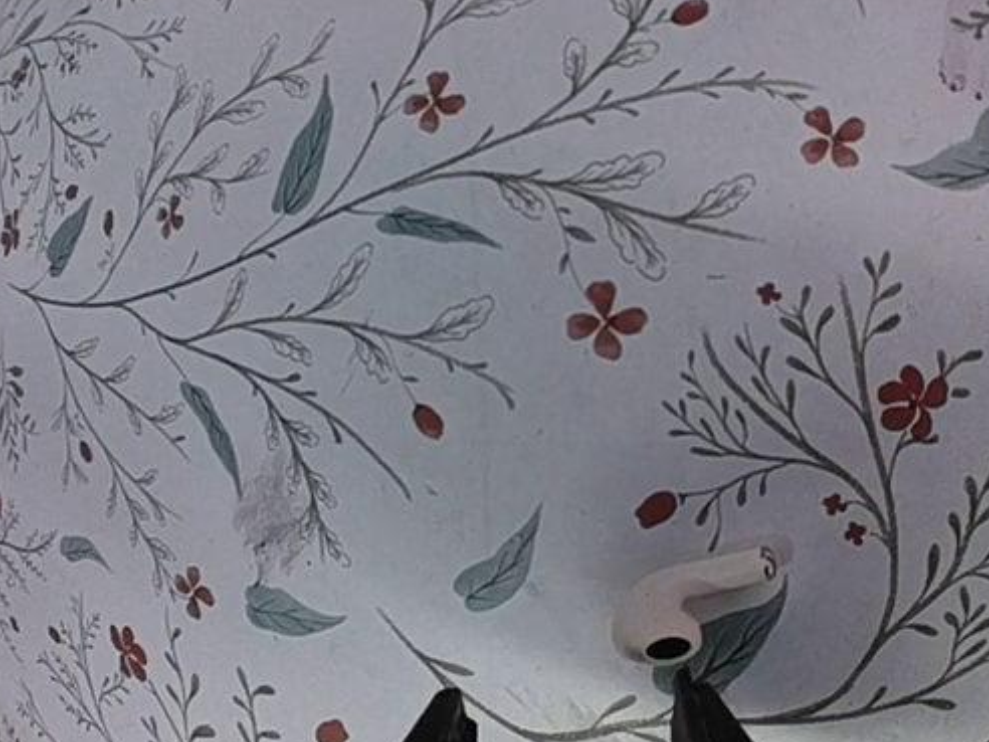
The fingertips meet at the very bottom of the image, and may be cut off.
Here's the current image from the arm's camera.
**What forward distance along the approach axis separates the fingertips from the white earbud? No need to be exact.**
2 centimeters

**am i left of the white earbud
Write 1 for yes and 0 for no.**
1

